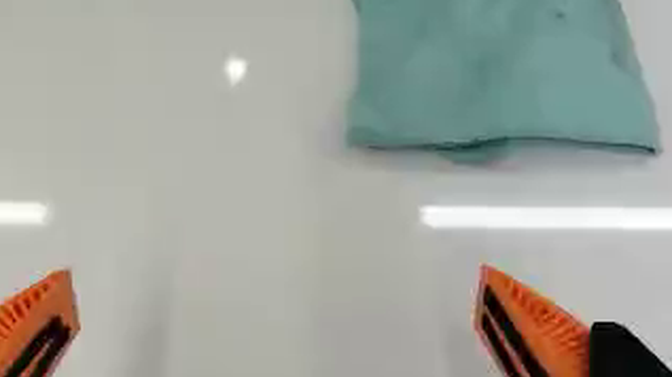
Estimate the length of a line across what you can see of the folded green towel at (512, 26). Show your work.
True size ≈ 18.9 cm
Edge pixels: (357, 32), (626, 23)
Apparent size = √((626 - 357)² + (32 - 23)²) = 269 px
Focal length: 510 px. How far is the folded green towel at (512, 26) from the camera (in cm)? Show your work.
Depth = focal length × true size / apparent size = 510 × 18.9 / 269 = 35.8 cm
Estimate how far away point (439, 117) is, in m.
0.31
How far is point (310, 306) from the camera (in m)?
0.27
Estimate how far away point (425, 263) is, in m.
0.28
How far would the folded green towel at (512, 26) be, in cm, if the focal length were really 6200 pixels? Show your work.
Depth = focal length × true size / apparent size = 6200 × 18.9 / 269 = 435.6 cm
